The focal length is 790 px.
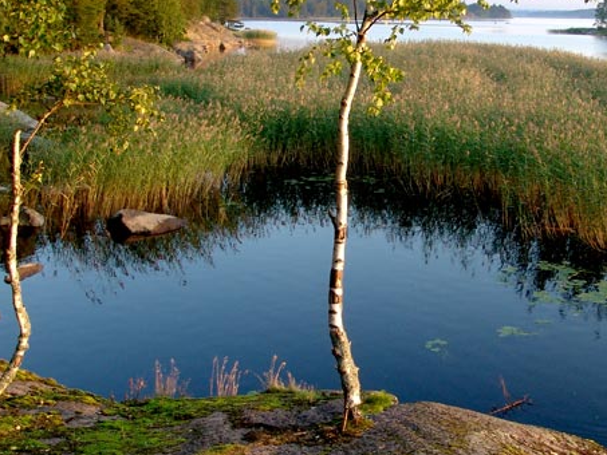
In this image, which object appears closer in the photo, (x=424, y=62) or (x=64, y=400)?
(x=64, y=400)

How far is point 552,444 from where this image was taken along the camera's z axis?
7.65 metres

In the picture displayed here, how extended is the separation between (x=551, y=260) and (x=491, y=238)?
2.05 meters

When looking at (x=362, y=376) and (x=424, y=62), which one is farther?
(x=424, y=62)

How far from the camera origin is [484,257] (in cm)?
1668

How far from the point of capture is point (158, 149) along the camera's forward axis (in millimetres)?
20528

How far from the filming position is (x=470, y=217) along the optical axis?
19378 mm

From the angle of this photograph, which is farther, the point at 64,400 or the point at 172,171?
the point at 172,171

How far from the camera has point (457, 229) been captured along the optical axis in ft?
61.5

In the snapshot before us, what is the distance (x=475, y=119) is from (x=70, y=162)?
10980mm

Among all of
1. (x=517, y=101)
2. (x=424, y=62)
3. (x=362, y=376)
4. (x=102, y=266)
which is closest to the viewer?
(x=362, y=376)

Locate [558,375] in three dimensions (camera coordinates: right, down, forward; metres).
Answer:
(3.62, 2.11, 11.05)

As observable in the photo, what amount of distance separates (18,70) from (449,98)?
85.3ft

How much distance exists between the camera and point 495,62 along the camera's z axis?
41887 millimetres

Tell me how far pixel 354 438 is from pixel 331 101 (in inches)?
822

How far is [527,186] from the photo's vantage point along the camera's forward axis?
18.3 meters

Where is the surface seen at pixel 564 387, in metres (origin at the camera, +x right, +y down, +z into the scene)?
(3.59, 2.20, 10.66)

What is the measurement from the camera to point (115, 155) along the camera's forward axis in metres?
19.5

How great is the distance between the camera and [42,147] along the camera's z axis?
21.9m

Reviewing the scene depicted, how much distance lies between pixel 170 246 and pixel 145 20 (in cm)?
5789

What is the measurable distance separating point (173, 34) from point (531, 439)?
70.0m

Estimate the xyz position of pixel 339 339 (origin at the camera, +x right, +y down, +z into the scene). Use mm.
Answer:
(335, 1019, 7247)

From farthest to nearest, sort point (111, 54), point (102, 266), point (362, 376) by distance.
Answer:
point (111, 54), point (102, 266), point (362, 376)
